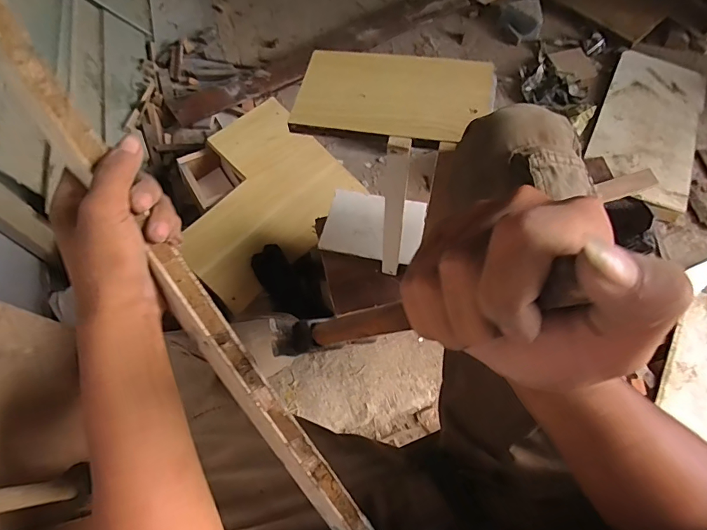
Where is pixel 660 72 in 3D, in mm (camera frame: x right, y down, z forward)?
(912, -572, 1281)

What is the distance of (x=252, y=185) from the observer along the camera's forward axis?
1076 mm

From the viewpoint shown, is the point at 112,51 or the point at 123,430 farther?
the point at 112,51

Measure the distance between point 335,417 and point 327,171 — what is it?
61.2 centimetres

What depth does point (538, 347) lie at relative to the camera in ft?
0.551

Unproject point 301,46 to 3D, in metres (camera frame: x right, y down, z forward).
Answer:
(-0.177, -0.741, 1.457)

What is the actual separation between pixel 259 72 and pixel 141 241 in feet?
3.993

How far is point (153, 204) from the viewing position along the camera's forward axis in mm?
293

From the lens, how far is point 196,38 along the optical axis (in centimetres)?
149.3

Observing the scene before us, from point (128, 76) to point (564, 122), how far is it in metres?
1.384

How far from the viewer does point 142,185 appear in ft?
0.955

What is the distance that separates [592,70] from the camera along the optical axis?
135.0 centimetres

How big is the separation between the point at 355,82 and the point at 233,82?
2.889 feet

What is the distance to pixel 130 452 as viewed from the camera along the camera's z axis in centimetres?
25.8

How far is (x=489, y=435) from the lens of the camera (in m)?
0.400

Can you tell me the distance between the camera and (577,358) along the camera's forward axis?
0.157 m

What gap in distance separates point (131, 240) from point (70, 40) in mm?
1315

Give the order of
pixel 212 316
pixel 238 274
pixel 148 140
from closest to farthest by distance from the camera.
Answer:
pixel 212 316 → pixel 238 274 → pixel 148 140

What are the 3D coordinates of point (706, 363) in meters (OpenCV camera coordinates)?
(0.781, 0.219, 0.953)

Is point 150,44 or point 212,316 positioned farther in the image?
point 150,44

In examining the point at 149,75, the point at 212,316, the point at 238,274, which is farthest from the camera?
the point at 149,75

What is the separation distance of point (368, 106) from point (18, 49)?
383mm

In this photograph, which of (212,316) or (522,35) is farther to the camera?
(522,35)
